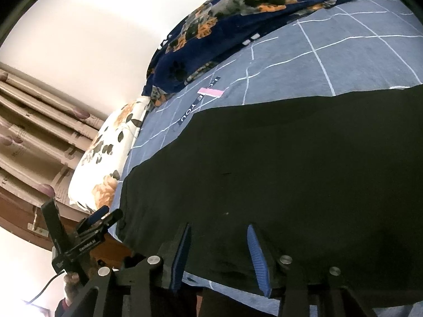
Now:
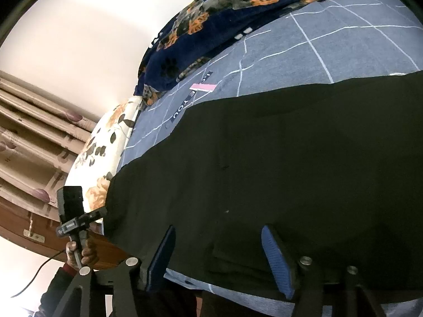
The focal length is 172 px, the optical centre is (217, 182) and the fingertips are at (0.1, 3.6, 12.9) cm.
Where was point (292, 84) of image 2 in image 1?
[294, 95]
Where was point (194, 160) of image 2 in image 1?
[200, 167]
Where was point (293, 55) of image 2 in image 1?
[297, 64]
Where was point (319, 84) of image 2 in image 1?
[320, 96]
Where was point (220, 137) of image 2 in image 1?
[225, 146]
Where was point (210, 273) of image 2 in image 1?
[210, 271]
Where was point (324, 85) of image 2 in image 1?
[325, 98]
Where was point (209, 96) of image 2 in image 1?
[216, 101]
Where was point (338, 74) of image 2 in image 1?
[340, 85]
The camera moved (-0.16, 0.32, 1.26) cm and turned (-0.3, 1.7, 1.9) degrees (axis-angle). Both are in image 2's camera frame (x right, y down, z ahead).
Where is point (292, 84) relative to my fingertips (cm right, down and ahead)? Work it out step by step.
Same point in image 1: (294, 95)
Lens distortion: too large to triangulate
Depth ~ 15.4 cm
Right of the camera ~ 8.2 cm
Down from the camera ~ -10.9 cm
From the fingertips = (right, down, depth) - fingertips = (8.2, -10.9, 15.4) - (0.1, 3.6, 12.9) = (8.1, -14.5, 2.5) cm
Between the fingers? no
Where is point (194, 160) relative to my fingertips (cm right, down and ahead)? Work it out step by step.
Same point in image 1: (200, 167)
Lens distortion: small
Corrected for the turn = (200, 167) rotated by (0.3, -1.7, -1.9) degrees = (194, 167)
Shift in y = 167 - 160 = 7 px, too small to triangulate
Depth ~ 20.0 cm
Right of the camera = (x - centre x) * depth / focal length = (194 - 217) * 20.0 / 172 = -2.7 cm
Down from the camera = (y - centre y) * depth / focal length = (160 - 182) * 20.0 / 172 = -2.6 cm
From the fingertips = (right, down, depth) - fingertips = (-2.7, -2.6, 20.0) - (0.1, 3.6, 12.9) = (-2.8, -6.2, 7.1) cm
Between the fingers? no
